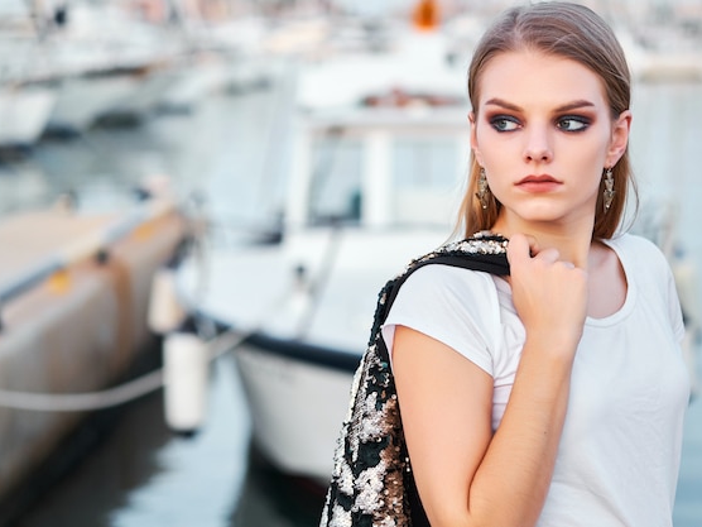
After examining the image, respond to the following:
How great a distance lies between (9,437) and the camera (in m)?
7.39

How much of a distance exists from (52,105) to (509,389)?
36.3 metres

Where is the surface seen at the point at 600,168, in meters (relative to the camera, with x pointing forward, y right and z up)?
(1.55, 0.31, 0.12)

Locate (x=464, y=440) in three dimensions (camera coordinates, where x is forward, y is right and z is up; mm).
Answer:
(1367, 125, -196)

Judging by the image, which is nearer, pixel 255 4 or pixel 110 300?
pixel 110 300

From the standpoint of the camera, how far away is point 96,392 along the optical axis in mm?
9472

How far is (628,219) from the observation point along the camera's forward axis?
1907 mm

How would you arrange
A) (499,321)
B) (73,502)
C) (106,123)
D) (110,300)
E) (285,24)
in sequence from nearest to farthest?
(499,321) < (73,502) < (110,300) < (106,123) < (285,24)

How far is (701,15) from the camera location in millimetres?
16842

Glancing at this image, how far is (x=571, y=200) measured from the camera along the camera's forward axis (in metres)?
1.53

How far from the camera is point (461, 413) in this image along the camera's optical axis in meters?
1.37

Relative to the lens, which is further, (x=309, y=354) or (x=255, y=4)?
(x=255, y=4)

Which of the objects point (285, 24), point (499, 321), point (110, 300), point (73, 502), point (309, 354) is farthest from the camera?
point (285, 24)

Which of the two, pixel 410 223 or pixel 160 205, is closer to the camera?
pixel 410 223

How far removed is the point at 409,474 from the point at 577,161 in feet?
1.42

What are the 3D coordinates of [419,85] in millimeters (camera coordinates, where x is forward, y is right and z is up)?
(8605, 481, 1245)

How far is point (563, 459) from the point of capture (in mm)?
1423

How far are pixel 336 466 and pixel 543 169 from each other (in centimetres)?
44

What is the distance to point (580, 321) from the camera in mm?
1438

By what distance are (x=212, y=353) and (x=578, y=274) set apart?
6.53 metres

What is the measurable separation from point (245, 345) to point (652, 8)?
11628 mm

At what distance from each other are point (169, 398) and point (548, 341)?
7.34 metres

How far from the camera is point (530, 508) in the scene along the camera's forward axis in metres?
1.36
